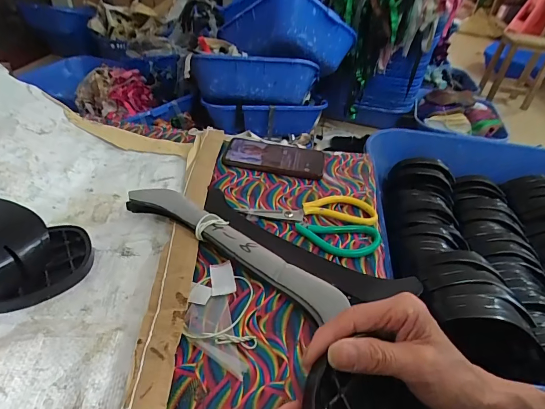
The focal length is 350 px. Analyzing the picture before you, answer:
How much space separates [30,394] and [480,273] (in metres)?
0.507

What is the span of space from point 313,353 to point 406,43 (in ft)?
7.526

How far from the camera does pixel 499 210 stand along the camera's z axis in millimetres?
754

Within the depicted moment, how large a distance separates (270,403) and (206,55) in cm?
159.5

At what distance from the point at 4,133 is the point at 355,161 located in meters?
0.530

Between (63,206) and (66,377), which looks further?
(63,206)

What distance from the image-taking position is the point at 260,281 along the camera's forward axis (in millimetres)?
387

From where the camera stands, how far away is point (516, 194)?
2.557 feet

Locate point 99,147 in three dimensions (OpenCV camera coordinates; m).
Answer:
(-0.279, -0.091, 0.559)

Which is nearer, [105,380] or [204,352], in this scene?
[105,380]

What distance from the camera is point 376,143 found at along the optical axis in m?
0.817

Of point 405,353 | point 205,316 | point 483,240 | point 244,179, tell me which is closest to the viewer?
point 405,353

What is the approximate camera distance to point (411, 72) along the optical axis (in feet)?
7.055

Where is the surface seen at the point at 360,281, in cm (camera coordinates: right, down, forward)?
(10.0, 8.7, 39.3)

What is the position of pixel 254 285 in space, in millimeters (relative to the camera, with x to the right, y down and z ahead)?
(-20, 91, 390)

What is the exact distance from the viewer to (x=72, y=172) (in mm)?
500

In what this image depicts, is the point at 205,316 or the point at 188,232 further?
the point at 188,232

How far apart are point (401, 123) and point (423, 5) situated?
770 mm

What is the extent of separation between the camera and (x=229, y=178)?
536mm

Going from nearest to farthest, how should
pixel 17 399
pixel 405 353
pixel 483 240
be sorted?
1. pixel 405 353
2. pixel 17 399
3. pixel 483 240

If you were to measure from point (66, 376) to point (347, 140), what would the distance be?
2200mm

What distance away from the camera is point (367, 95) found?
7.248 ft

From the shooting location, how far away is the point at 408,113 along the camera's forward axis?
2.534 meters
